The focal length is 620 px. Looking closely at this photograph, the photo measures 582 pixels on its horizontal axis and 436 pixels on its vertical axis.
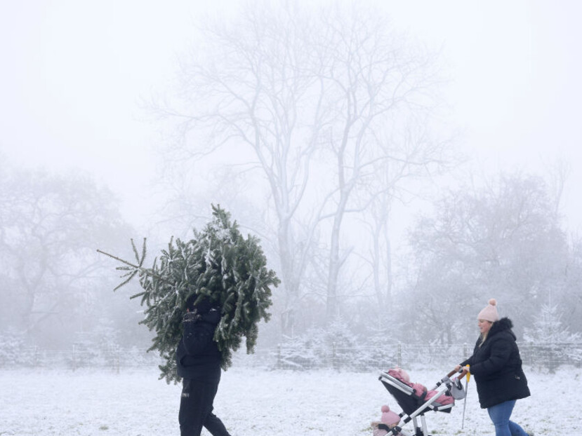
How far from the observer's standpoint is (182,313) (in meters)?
5.89

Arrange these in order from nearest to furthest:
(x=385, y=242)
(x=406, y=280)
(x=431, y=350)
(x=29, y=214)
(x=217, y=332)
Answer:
(x=217, y=332) → (x=431, y=350) → (x=406, y=280) → (x=29, y=214) → (x=385, y=242)

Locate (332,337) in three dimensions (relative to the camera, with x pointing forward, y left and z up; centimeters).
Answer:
(2447, -163, -470)

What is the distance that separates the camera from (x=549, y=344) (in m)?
20.1

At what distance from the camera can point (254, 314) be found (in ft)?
19.3

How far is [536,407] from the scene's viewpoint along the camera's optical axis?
10.9 m

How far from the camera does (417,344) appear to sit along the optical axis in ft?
82.8

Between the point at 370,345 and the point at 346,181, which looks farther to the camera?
the point at 346,181

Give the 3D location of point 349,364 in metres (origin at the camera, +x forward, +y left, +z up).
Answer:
(23.64, -2.22, -5.58)

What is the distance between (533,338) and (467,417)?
13.1m

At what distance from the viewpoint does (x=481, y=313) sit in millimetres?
6248

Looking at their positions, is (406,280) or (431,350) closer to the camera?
(431,350)

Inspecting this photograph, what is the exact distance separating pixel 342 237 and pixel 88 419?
152ft

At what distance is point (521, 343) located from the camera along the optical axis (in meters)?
20.4

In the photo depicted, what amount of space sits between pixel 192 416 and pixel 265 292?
50.5 inches

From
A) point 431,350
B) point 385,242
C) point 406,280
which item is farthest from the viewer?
point 385,242

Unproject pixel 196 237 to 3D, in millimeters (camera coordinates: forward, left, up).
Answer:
(6398, 964, -204)

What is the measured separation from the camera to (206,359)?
18.5ft

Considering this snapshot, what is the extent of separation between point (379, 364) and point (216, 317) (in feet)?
62.0

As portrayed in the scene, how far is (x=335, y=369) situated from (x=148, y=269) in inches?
729

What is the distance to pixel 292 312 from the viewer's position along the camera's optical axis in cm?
2959

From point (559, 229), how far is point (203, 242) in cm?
2863

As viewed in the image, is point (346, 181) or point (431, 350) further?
point (346, 181)
